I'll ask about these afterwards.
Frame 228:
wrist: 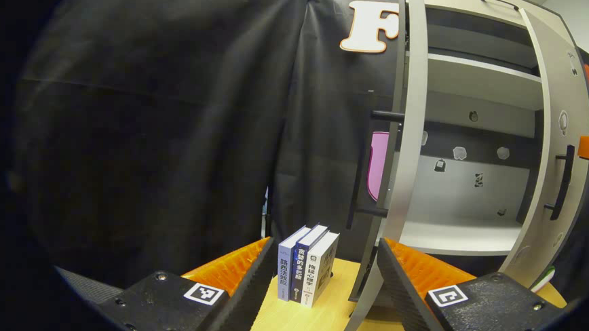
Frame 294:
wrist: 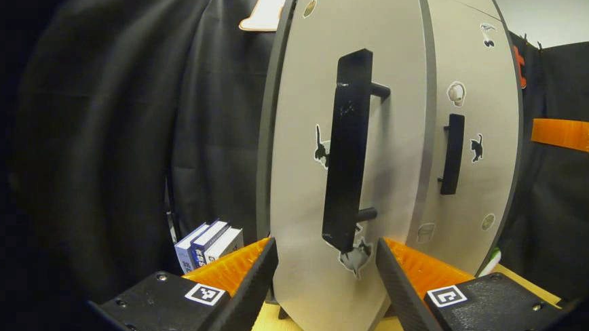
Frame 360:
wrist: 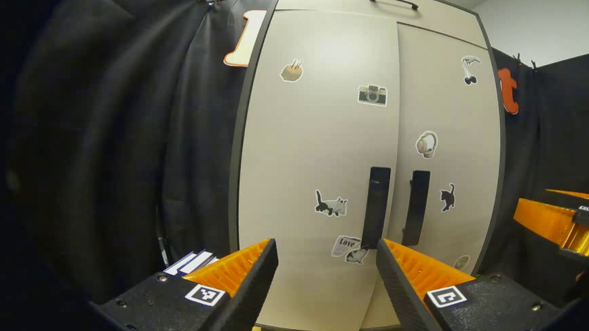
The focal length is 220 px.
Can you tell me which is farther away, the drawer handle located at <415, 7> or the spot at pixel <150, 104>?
spot at pixel <150, 104>
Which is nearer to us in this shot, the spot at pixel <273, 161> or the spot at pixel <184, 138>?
spot at pixel <273, 161>
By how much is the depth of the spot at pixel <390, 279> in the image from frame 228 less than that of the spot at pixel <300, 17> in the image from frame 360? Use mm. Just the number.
233
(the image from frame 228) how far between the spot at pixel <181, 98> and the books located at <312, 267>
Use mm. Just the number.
543
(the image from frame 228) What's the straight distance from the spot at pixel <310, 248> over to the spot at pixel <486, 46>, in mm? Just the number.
813
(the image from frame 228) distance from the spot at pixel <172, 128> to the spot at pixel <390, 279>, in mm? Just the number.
483
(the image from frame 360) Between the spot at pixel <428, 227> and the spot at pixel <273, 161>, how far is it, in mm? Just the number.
286
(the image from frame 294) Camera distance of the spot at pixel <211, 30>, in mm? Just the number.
624
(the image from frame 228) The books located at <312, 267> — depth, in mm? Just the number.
490
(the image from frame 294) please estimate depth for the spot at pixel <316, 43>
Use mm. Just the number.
228
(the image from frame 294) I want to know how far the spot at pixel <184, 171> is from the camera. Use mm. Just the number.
670
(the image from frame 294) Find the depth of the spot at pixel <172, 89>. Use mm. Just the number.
583
